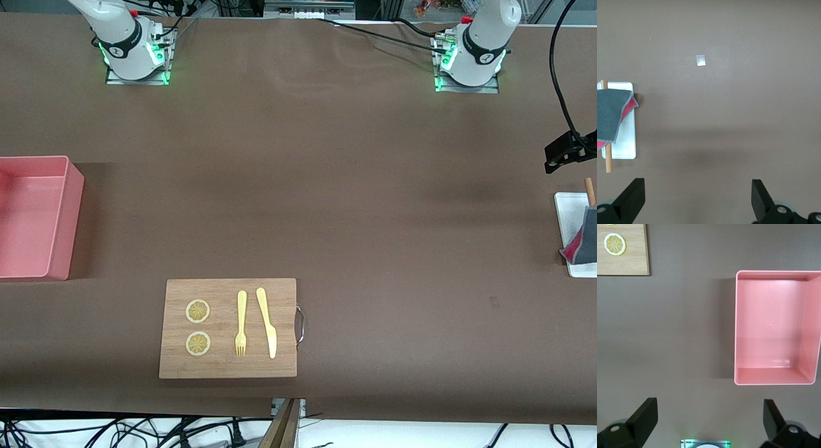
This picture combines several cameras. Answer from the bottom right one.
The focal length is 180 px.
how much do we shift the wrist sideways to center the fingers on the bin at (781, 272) About 16.5cm right, I think.
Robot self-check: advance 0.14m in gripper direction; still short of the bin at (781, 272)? yes
